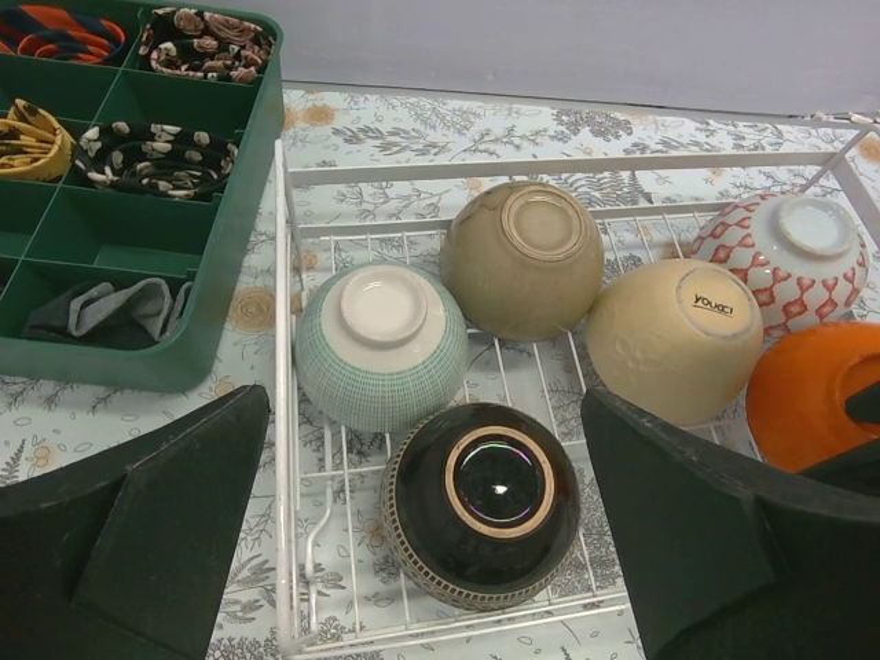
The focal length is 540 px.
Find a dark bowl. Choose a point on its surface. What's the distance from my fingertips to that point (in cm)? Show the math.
Where the fingertips would meet: at (424, 400), depth ≈ 14.9 cm
Dark bowl: at (481, 502), depth ≈ 25.1 cm
Forward = object depth - fingertip depth = 25.1 - 14.9 = 10.2 cm
Right of the fingertips ≈ 2.6 cm
Down from the fingertips ≈ 6.0 cm
Straight-line distance = √(forward² + right² + down²) = √(10.2² + 2.6² + 6.0²) = 12.1 cm
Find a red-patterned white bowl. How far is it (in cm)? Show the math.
Pixel: (795, 248)
Opposite edges: (741, 201), (843, 313)
Size in the image = √((843 - 741)² + (313 - 201)²) = 151 px
Real size ≈ 10.1 cm
Distance = focal length × real size / size in the image = 540 × 10.1 / 151 = 36.1 cm
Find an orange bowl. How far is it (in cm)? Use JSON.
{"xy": [802, 384], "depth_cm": 33.0}
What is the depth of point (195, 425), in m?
0.111
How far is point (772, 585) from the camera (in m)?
0.068
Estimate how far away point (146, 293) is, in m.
0.325
